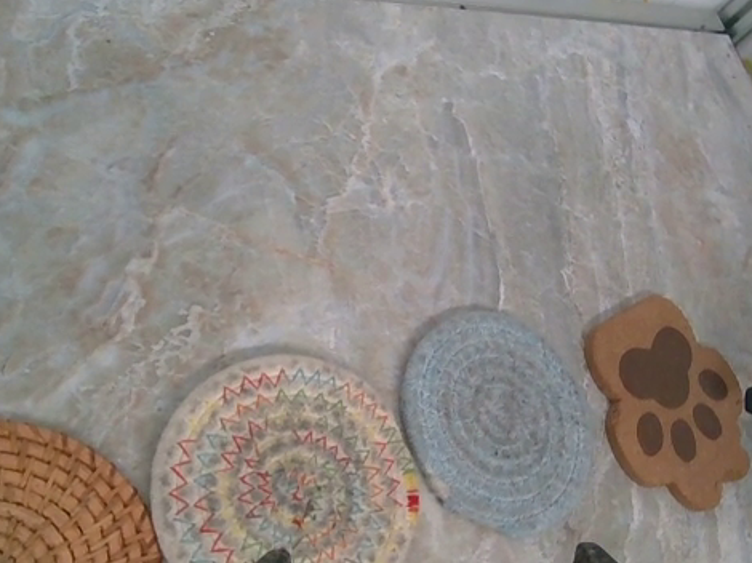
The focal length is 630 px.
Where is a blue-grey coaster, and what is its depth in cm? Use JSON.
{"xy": [495, 413], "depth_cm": 29.7}
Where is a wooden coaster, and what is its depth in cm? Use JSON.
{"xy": [672, 389], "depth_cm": 36.1}
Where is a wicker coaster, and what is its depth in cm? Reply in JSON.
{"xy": [282, 453], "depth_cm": 24.4}
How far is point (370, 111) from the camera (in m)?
0.328
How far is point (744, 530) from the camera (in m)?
0.363
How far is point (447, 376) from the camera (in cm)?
29.1
